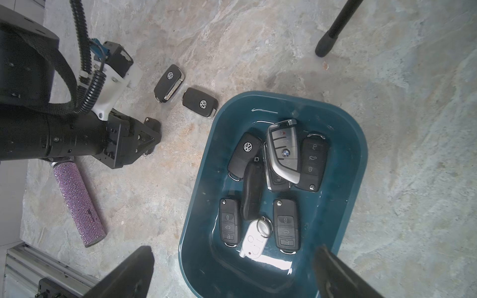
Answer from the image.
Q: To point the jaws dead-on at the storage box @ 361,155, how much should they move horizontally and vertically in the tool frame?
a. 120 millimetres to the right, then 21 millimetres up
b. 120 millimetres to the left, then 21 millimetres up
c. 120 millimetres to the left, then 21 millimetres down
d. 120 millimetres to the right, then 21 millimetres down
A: a
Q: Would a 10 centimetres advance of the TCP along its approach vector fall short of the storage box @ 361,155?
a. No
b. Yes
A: a
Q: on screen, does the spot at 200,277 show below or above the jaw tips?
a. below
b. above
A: a
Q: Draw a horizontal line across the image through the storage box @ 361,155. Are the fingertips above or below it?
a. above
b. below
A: b
